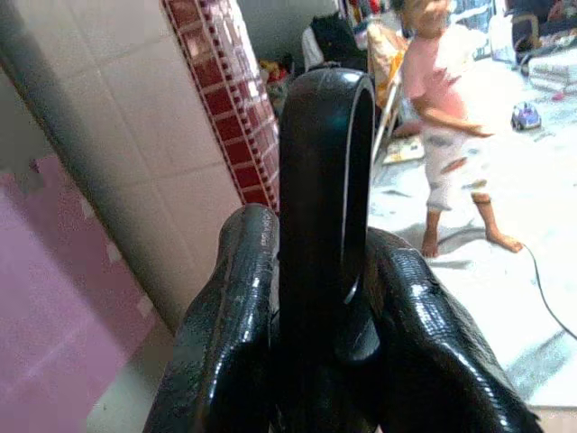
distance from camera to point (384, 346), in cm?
6.3
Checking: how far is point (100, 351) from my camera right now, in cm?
65.9
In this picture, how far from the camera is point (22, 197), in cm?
60.8
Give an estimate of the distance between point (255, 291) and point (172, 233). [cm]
79.3
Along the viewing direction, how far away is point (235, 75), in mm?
628
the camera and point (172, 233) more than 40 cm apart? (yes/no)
yes
